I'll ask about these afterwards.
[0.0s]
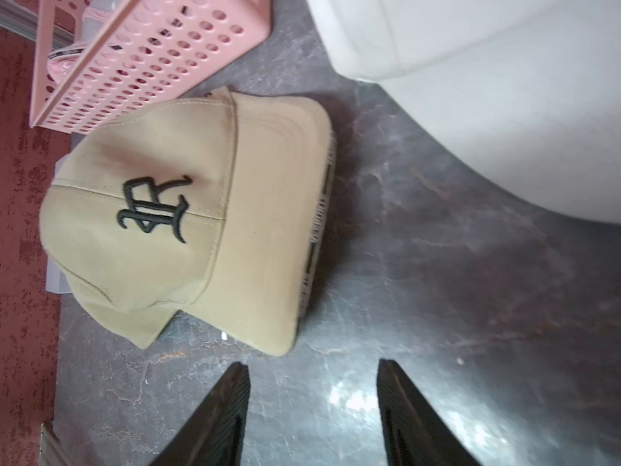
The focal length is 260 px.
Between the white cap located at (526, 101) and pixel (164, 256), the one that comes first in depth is the white cap located at (526, 101).
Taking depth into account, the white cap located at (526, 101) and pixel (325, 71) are 11.5 cm apart.
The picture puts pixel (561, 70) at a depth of 9.2 cm.
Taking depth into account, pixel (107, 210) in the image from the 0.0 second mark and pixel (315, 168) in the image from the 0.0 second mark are 14.5 cm apart.
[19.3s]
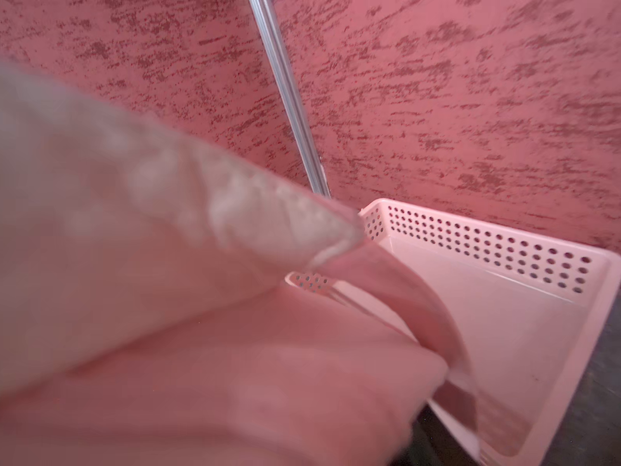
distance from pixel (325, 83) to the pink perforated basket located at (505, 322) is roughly 51.8 cm
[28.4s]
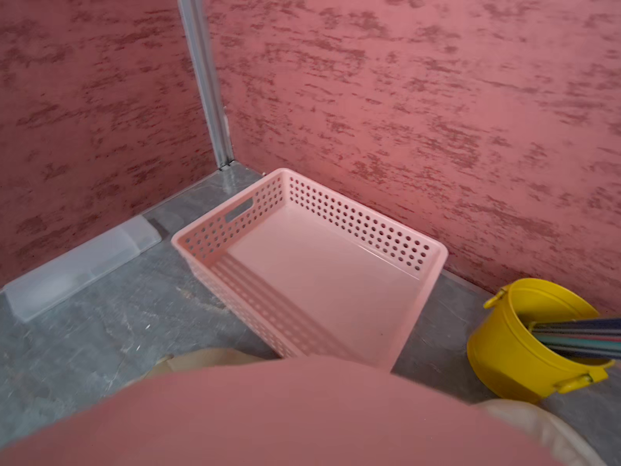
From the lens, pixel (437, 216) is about 44.5 cm away.
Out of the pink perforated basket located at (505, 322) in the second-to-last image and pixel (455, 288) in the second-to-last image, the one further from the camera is pixel (455, 288) in the second-to-last image.
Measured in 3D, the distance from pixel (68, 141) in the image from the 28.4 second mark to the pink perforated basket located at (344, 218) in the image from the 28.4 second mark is 51.7 cm.
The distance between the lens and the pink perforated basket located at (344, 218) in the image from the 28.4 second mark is 48.4 cm.
